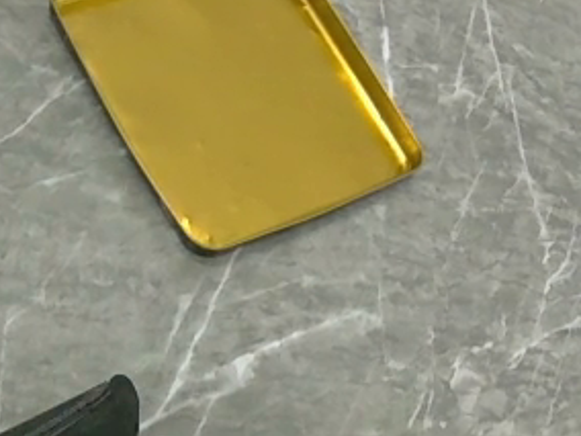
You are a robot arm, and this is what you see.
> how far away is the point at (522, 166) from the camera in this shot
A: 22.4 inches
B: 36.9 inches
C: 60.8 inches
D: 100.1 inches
A
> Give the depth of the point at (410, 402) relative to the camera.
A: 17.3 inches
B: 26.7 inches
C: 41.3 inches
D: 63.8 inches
A
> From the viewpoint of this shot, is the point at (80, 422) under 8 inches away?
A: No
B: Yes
B
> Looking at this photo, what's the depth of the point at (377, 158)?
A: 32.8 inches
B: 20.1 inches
B
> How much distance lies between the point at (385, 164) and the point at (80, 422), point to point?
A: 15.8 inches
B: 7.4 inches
A
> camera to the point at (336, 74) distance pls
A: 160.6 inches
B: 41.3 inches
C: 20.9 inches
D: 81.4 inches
C
